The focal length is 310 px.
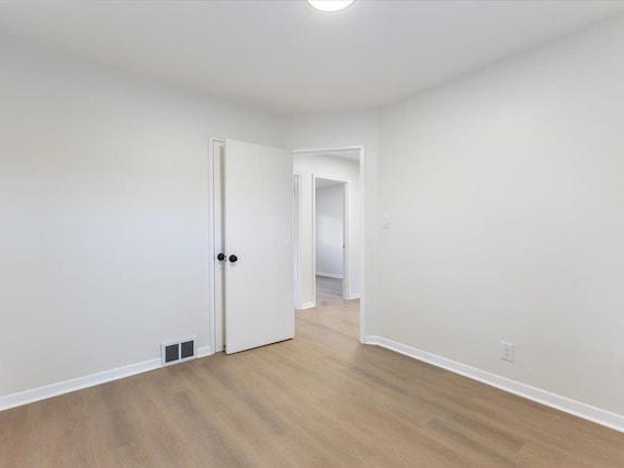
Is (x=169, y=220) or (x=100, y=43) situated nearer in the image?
(x=100, y=43)

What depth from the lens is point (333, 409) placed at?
2.05 metres

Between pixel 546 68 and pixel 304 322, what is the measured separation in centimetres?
336

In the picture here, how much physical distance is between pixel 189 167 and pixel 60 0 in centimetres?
134

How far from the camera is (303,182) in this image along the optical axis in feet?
15.5

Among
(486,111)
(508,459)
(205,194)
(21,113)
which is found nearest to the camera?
(508,459)

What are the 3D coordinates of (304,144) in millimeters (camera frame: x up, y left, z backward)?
(986, 89, -3435)

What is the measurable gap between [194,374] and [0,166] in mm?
1983

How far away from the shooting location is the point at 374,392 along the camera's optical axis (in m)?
2.27

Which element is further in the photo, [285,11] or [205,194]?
[205,194]

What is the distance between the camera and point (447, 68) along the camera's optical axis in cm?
246

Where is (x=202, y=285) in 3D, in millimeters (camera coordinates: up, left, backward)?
(-482, 1028, -2898)

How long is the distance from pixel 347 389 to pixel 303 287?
7.99 ft

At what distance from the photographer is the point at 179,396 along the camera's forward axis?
7.19ft

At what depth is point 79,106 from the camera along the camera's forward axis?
226cm

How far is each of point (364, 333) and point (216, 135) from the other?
2484 mm

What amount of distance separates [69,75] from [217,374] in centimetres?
252

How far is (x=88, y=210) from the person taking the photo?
229 cm

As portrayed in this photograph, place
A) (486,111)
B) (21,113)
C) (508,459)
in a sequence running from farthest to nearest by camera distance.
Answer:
(486,111) > (21,113) > (508,459)

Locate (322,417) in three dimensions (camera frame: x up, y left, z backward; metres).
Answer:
(-1.15, -0.07, -1.97)

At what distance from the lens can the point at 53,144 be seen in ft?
7.07

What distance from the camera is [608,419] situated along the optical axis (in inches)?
75.9
